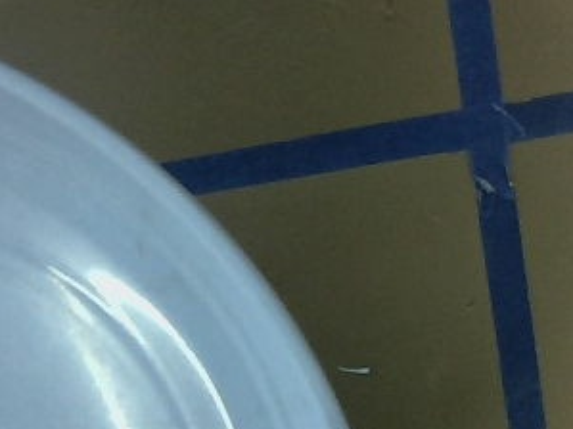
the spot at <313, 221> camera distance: 23.4 centimetres
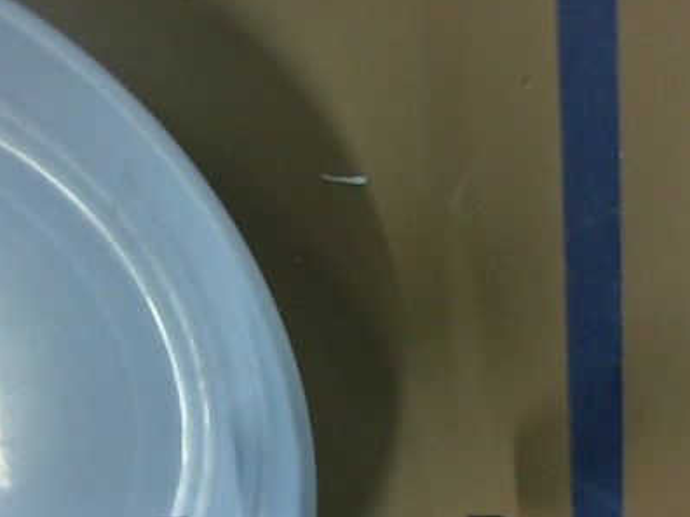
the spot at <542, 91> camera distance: 14.6 centimetres
